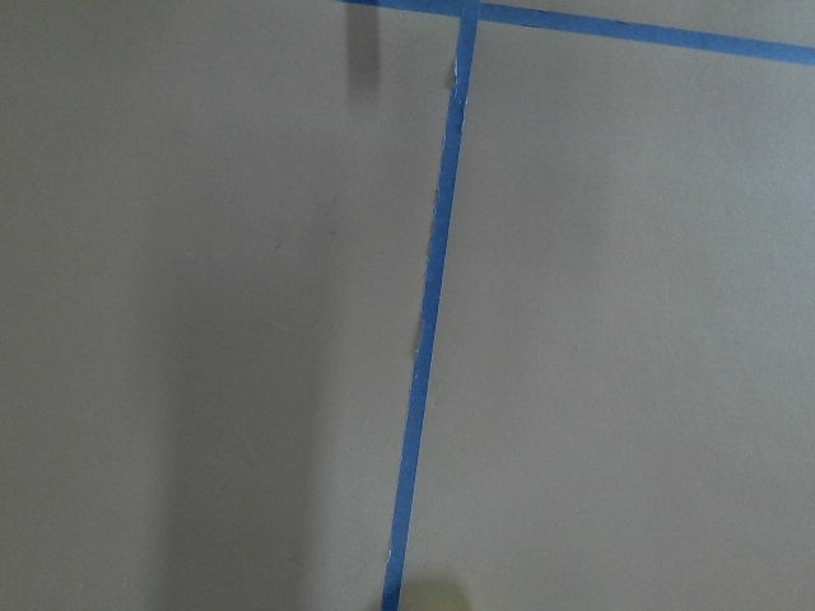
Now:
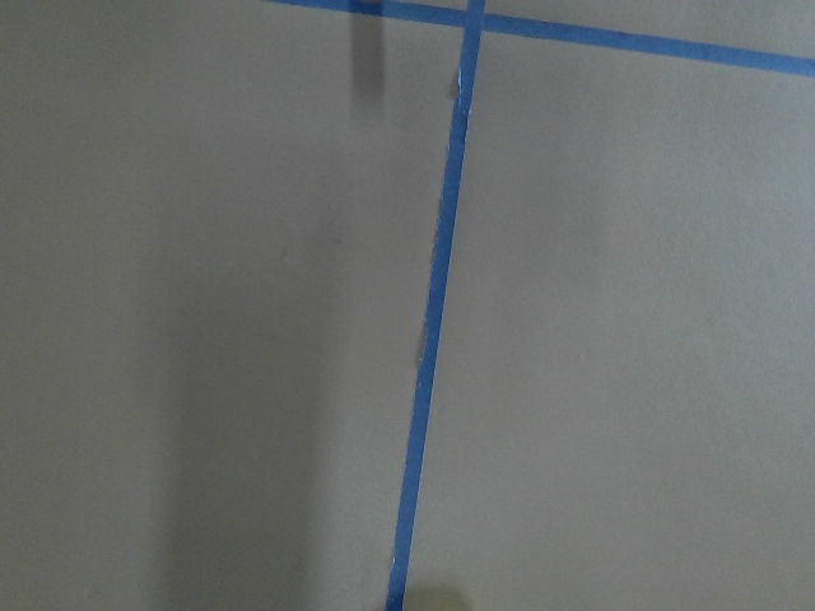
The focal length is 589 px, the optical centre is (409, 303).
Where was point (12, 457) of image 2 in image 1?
out of view
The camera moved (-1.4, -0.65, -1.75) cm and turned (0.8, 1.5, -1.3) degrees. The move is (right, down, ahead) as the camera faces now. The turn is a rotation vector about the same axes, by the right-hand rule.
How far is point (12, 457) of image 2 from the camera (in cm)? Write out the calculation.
Same point in image 1: out of view, so can't triangulate
Depth by eye ≈ 34.3 cm
